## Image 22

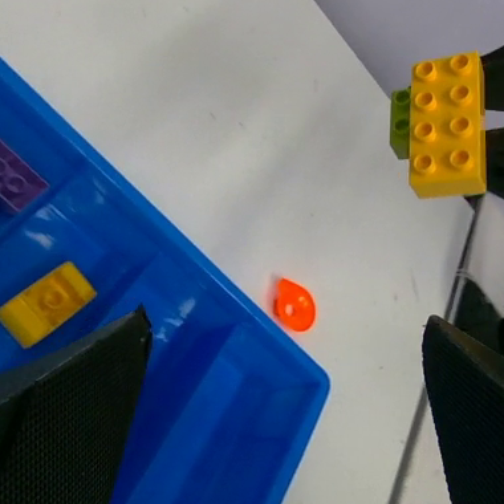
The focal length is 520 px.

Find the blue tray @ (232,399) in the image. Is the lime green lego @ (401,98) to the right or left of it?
right

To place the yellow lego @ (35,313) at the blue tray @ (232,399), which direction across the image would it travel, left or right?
right

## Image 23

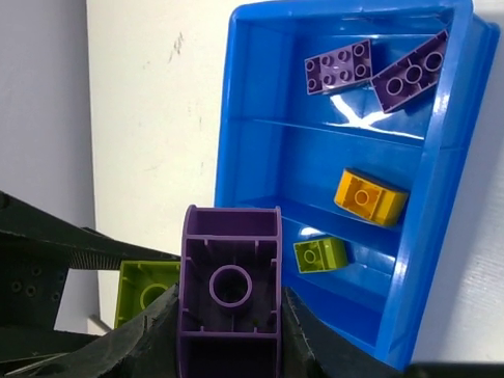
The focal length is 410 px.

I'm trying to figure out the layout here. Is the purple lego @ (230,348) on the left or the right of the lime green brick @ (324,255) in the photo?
left

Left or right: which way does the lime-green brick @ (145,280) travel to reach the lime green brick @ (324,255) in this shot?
right

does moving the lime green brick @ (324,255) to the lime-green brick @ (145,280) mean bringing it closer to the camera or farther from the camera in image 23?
closer

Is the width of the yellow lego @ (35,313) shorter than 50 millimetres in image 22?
yes

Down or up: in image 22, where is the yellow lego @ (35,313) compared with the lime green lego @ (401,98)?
down

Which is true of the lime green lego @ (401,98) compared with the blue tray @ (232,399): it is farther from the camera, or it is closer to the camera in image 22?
closer

